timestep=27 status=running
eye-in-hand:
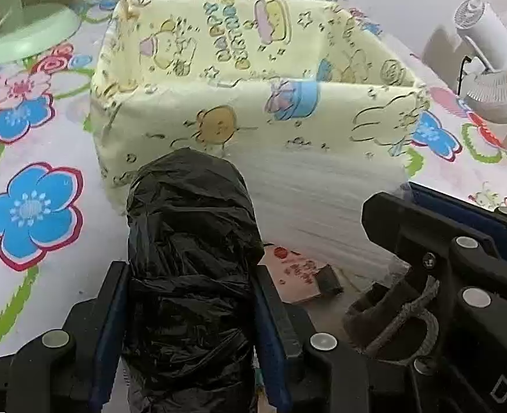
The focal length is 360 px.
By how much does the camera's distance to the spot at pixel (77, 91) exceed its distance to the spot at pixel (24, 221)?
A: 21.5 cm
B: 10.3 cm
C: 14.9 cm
B
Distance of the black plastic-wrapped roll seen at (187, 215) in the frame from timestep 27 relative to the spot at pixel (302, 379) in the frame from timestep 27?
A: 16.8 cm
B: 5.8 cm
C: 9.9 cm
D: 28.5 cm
B
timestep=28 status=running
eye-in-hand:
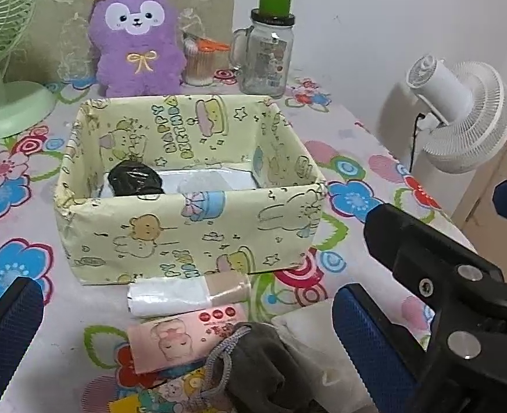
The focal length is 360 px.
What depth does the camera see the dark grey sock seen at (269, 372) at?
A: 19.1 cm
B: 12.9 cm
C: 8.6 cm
A
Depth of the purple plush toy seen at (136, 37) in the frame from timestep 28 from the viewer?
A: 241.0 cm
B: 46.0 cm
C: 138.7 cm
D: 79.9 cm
B
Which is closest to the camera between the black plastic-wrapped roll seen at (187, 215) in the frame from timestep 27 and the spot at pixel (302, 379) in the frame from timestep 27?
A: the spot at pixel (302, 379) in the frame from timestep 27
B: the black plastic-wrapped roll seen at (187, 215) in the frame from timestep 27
A
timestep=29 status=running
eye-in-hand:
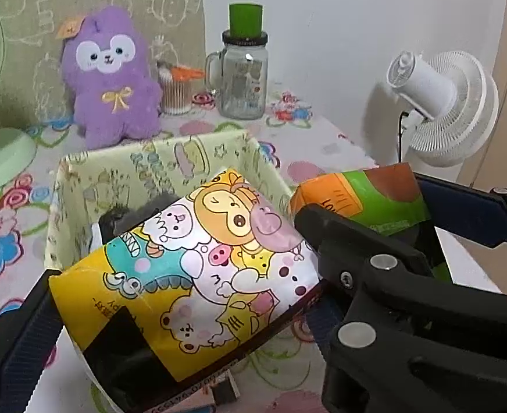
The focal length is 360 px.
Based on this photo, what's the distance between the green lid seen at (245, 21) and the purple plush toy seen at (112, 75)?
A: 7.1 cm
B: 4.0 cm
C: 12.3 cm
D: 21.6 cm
D
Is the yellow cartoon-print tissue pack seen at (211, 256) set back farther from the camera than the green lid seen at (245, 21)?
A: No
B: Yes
A
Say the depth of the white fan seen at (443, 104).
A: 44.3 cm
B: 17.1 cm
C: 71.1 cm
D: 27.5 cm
C
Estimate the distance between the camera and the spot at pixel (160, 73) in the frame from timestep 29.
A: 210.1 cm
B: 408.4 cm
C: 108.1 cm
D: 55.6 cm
D
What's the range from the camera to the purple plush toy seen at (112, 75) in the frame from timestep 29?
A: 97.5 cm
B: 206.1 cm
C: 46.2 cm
C
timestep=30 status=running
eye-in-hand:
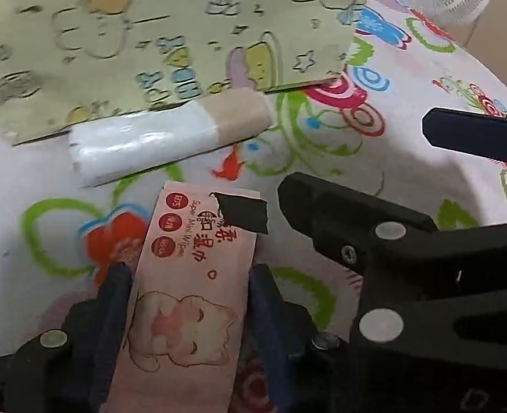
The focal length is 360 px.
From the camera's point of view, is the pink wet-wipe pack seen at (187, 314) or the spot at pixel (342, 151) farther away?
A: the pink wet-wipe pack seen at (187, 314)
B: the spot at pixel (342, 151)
B
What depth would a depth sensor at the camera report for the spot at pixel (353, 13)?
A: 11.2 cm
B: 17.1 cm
B
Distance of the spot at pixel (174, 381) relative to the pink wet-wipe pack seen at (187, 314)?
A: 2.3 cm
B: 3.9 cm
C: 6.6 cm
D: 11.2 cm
A
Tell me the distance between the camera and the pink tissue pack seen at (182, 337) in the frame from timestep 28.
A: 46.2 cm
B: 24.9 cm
B
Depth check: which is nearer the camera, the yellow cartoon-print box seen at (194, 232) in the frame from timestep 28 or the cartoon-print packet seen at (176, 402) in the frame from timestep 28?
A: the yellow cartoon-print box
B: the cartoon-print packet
B
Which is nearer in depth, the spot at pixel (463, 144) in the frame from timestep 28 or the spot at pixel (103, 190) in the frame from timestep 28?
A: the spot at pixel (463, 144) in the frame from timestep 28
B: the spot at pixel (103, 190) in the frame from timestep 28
B
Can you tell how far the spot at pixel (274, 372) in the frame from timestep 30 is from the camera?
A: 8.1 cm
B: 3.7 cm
A
